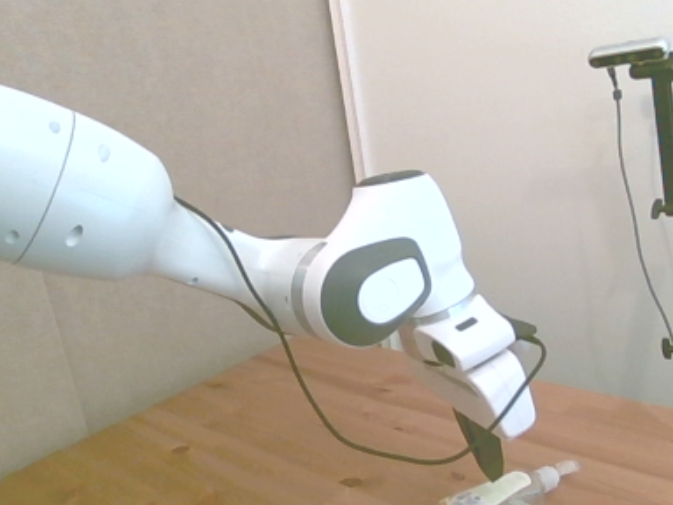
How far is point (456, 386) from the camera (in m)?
0.684
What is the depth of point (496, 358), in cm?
62.8
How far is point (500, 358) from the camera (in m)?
0.627
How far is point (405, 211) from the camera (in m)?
0.612
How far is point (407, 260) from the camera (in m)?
0.591
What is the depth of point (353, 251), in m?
0.577
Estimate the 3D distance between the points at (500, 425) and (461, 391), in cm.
6.6
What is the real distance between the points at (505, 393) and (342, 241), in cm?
19.8
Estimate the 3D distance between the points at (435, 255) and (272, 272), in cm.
15.0
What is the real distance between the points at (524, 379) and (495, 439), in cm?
12.4
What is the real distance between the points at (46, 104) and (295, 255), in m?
0.240
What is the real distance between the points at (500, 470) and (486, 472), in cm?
1.5
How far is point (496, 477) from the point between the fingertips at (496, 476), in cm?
1.0
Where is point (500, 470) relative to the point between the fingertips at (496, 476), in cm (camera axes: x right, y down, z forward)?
0.2, -0.9, -1.0
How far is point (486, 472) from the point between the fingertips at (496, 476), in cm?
1.7
